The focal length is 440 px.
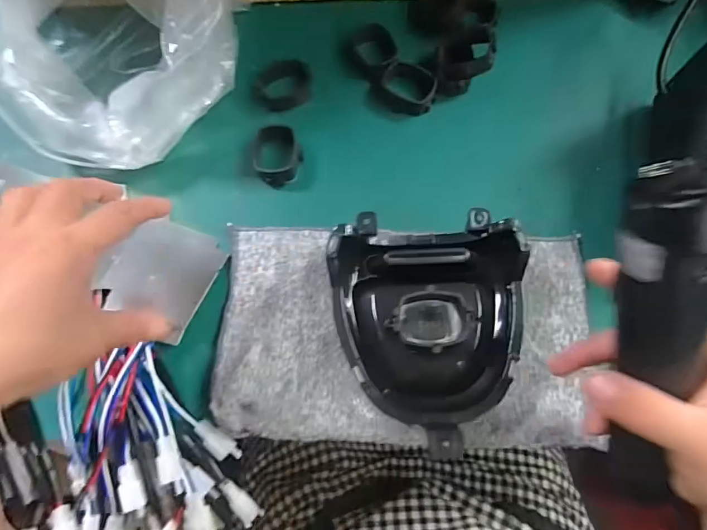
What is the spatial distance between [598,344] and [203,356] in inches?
10.14

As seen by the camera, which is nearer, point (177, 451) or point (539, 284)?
point (177, 451)

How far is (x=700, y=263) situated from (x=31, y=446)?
401 mm

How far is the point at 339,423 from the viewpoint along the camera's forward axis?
30.0cm

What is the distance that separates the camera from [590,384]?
0.695ft

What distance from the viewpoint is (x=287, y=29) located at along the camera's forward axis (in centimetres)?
40.5

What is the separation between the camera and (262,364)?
30.9 cm

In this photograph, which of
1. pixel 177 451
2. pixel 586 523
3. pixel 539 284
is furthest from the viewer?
pixel 586 523

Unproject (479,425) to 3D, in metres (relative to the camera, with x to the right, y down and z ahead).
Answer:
(0.086, 0.109, 0.301)

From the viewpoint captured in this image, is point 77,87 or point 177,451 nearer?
point 177,451

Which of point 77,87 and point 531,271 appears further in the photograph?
point 77,87

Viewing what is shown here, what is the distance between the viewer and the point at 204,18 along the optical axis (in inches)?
12.41

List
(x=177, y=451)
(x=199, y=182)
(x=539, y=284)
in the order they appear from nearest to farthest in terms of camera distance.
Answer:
(x=177, y=451), (x=539, y=284), (x=199, y=182)

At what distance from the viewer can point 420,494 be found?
1.478 ft

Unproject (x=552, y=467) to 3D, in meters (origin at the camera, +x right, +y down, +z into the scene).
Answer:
(0.226, 0.230, 0.504)

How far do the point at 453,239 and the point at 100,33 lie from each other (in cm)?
37.0

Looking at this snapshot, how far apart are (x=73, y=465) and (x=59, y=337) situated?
15.8 cm

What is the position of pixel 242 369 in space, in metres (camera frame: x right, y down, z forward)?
(-0.076, 0.071, 0.301)

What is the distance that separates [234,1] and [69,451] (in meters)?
0.401

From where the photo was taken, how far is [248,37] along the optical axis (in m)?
0.399

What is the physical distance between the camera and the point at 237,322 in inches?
12.95

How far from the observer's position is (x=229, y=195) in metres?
0.377

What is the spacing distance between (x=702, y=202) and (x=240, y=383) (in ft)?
0.859
